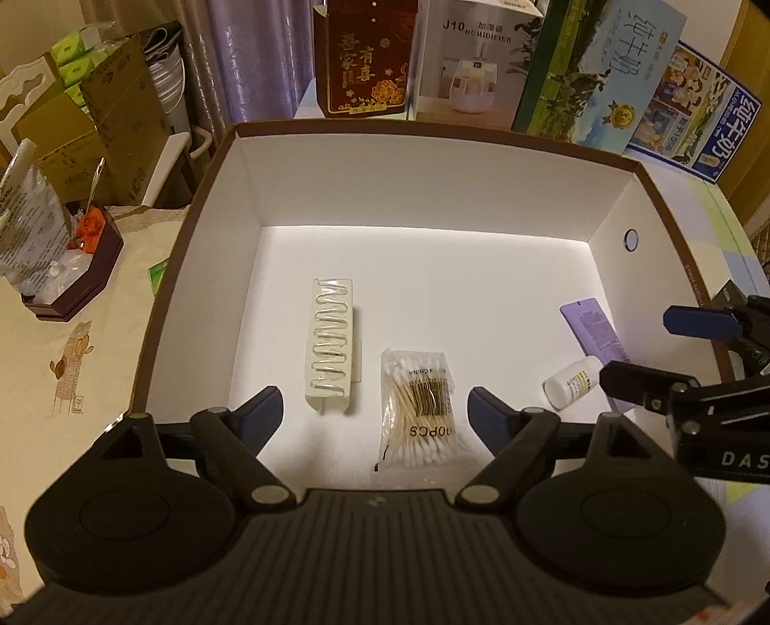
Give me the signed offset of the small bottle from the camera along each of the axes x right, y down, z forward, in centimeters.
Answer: (14.7, 5.8, 23.7)
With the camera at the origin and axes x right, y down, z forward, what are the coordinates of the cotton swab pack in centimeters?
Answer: (2.7, 6.8, 22.6)
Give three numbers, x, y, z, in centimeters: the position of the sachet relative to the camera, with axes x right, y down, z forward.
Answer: (19.0, 2.4, 27.1)
